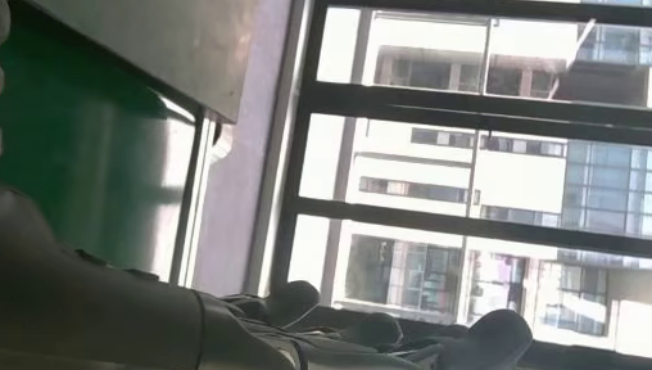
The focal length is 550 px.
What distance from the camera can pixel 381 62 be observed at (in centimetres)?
279.1

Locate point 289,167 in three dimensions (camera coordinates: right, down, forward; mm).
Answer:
(-175, -86, 2799)

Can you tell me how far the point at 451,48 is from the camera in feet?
8.862

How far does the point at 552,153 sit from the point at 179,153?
7.137ft

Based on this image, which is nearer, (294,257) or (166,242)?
(166,242)

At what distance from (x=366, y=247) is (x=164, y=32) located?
7.146ft

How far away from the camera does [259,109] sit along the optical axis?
251.6cm

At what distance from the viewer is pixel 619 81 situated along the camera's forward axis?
7.995ft

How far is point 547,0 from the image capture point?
2589 mm

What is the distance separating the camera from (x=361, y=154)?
2.747m

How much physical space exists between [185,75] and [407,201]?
6.941 ft

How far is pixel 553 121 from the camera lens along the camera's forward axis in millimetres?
2488

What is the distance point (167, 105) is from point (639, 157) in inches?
91.42

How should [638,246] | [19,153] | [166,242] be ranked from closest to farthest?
[19,153], [166,242], [638,246]

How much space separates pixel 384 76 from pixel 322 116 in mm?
371

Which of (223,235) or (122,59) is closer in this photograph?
(122,59)

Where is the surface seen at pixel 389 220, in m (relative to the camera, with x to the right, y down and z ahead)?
(0.312, 0.171, 2.656)

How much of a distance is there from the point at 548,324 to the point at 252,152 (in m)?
1.512

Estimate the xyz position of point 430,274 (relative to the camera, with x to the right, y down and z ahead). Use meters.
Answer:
(0.494, 0.419, 2.560)

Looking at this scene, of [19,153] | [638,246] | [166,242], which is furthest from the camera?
[638,246]

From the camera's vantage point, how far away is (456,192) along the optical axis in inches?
101.74

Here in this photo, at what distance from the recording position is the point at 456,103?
264.0 cm
